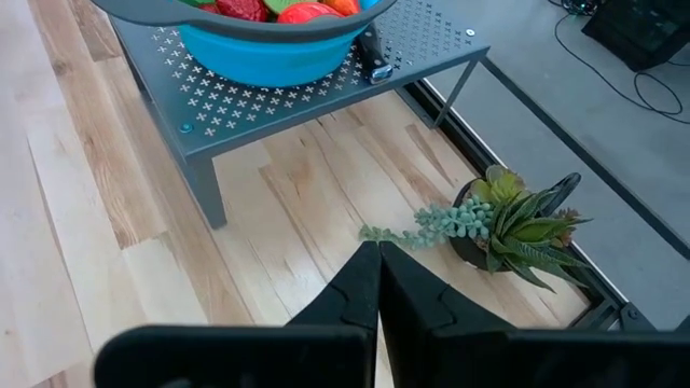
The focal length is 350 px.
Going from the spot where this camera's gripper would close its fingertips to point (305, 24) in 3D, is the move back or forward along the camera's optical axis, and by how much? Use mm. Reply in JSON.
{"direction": "forward", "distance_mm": 93}

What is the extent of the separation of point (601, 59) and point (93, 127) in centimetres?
281.4

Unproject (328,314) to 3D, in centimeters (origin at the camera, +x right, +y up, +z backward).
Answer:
(-0.3, -2.1, -6.2)

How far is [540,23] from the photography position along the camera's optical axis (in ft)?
7.84

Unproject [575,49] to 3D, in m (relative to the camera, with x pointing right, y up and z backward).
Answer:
(1.505, 0.962, -2.282)

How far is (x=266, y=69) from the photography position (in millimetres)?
244

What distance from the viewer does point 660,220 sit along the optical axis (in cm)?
164.1

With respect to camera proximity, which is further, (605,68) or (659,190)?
(605,68)

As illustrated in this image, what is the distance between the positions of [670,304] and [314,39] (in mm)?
1885

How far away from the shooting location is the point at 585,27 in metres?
2.38

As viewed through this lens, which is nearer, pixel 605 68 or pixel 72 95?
pixel 72 95

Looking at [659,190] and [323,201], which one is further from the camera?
[659,190]

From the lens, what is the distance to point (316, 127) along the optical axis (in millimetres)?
450

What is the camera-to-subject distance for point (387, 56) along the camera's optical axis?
0.33 meters

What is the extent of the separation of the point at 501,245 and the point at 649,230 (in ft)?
5.94

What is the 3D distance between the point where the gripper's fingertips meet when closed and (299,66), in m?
0.19

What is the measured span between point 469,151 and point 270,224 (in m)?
0.27

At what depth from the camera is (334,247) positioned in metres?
0.37

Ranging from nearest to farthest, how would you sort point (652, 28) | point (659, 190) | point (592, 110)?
point (659, 190), point (592, 110), point (652, 28)

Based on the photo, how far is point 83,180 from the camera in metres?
0.36

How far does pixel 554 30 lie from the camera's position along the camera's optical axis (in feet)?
7.76

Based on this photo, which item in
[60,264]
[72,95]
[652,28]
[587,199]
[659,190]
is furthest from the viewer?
[652,28]

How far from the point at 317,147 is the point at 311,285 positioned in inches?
6.76

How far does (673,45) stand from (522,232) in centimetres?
274.7

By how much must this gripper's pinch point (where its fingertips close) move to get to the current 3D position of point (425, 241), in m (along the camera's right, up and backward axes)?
(0.072, -0.030, -0.257)

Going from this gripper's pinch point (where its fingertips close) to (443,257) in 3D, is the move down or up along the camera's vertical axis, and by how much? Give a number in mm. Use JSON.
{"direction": "down", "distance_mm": 50}

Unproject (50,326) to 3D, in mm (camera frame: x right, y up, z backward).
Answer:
(-250, -110, -293)
